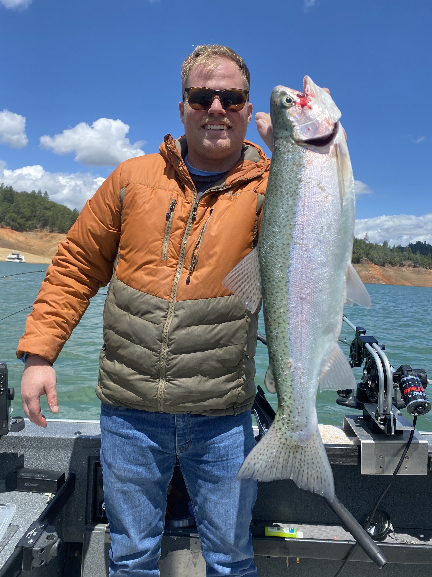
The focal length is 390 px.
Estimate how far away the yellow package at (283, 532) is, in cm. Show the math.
Endpoints: (264, 530), (297, 532)
Physical size ≈ 23.3 cm
Apparent size = √((297 - 264)² + (532 - 530)²) = 33 px
Depth = focal length × physical size / apparent size = 390 × 23.3 / 33 = 275.4 cm
